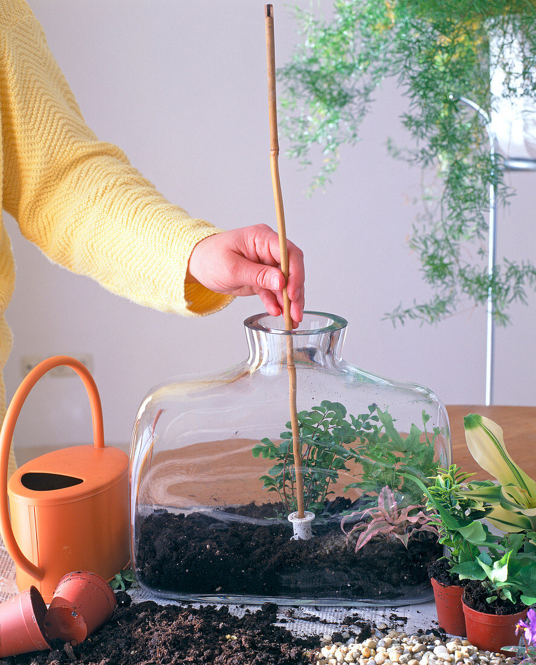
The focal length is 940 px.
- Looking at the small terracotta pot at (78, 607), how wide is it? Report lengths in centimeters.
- about 7.6 centimeters
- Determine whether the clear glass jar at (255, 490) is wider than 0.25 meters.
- yes
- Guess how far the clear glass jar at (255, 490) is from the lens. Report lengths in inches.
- about 39.0 inches
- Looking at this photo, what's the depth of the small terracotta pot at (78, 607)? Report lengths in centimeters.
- about 88.4 centimeters
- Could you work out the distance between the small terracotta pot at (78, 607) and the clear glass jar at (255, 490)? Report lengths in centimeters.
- about 21.6 centimeters
